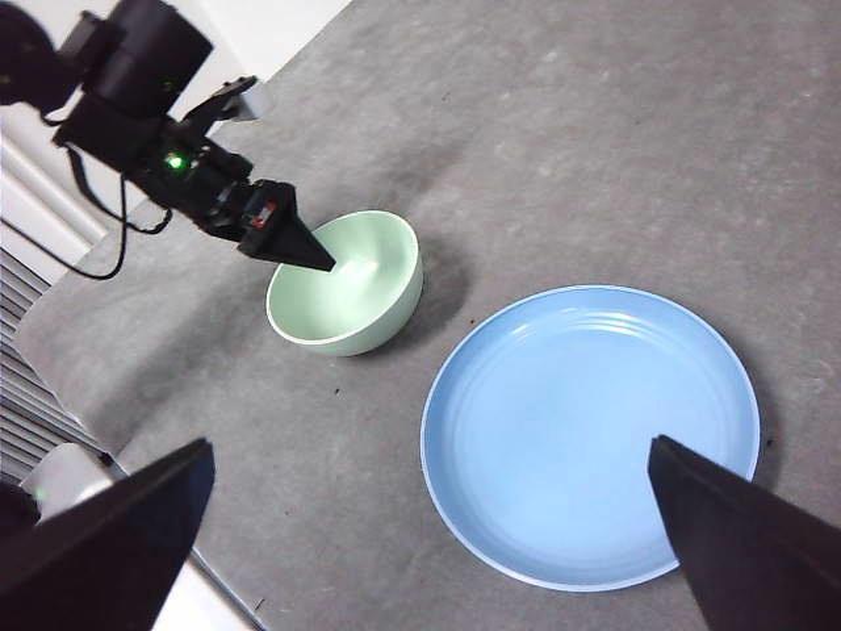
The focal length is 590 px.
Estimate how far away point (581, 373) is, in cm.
39.3
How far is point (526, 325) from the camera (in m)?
0.42
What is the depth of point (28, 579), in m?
0.07
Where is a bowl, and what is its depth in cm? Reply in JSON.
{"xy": [348, 281], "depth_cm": 53.6}
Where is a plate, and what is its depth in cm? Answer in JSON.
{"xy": [591, 435], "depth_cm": 36.9}
